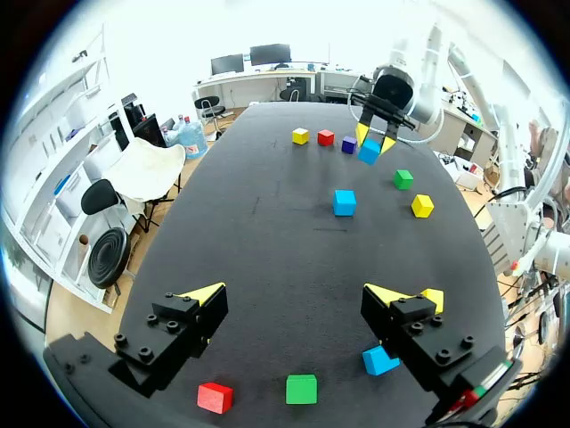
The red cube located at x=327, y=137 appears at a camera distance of forty-three centimetres.
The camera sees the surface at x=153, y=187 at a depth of ninety-six centimetres.
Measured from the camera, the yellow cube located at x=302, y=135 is forty-four centimetres away.
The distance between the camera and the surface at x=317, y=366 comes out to sixteen centimetres.
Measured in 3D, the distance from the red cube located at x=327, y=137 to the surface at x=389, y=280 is thirty-five centimetres.
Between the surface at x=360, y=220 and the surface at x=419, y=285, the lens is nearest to the surface at x=419, y=285.
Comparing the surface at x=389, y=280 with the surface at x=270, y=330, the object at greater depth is the surface at x=389, y=280.
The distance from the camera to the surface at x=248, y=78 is one hundred ninety-one centimetres.
